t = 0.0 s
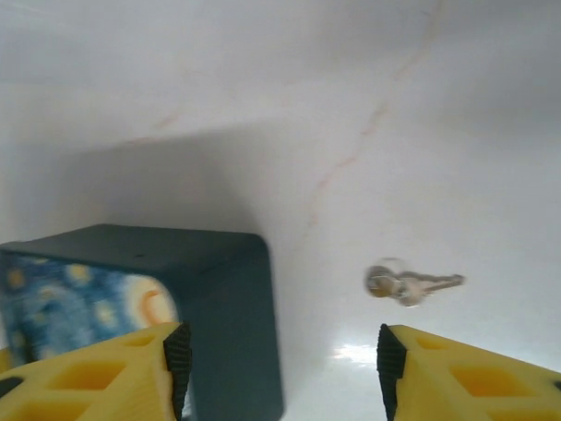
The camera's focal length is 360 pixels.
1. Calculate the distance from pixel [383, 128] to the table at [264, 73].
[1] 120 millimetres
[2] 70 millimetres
2
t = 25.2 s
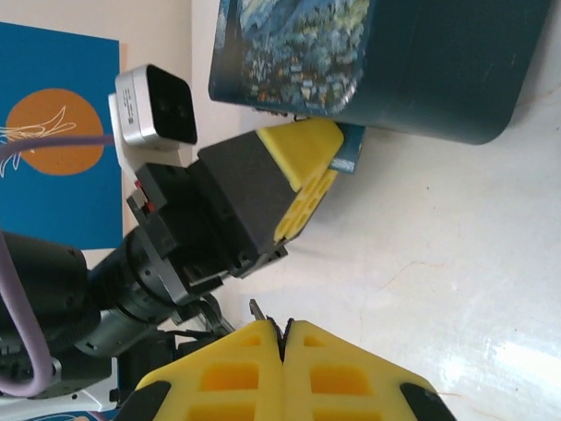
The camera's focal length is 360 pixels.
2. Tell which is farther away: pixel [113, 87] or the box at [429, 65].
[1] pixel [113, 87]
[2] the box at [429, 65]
1
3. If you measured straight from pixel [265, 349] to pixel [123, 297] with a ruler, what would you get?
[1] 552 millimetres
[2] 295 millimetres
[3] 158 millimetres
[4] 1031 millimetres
3
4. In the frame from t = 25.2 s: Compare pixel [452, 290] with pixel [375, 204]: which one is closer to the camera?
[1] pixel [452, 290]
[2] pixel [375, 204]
1
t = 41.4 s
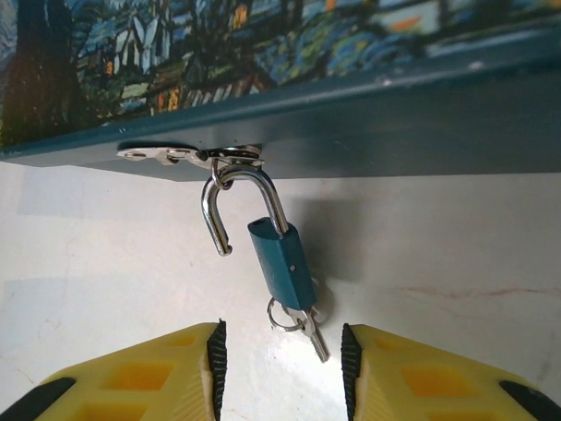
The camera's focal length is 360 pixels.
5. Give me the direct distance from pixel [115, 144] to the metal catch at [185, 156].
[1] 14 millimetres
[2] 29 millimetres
1
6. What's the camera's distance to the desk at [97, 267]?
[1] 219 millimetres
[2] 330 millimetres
1
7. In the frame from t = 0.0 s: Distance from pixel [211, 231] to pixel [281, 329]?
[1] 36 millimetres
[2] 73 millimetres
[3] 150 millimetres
2
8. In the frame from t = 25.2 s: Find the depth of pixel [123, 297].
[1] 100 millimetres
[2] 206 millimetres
2
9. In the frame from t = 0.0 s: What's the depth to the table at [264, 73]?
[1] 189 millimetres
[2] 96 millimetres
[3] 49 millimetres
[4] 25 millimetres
1
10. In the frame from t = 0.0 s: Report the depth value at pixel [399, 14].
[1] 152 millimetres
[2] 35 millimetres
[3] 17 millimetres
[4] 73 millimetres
1
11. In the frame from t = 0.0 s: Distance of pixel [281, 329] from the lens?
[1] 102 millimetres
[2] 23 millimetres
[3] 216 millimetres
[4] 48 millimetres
3
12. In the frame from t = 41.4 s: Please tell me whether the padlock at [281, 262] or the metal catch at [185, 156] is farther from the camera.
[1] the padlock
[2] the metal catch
1
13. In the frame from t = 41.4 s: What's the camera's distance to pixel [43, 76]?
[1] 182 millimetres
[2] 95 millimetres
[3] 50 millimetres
2
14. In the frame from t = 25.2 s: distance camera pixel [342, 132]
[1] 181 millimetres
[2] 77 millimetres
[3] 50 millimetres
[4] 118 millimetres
1
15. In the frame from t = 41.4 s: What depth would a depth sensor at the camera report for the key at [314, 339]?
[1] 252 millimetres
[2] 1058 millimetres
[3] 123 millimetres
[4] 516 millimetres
3
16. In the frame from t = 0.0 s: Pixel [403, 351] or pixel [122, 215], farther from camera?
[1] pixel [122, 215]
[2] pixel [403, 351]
1
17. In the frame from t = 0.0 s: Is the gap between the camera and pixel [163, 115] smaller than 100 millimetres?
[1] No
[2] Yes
1
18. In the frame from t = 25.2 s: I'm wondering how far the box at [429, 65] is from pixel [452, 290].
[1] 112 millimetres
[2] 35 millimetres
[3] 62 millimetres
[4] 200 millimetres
1
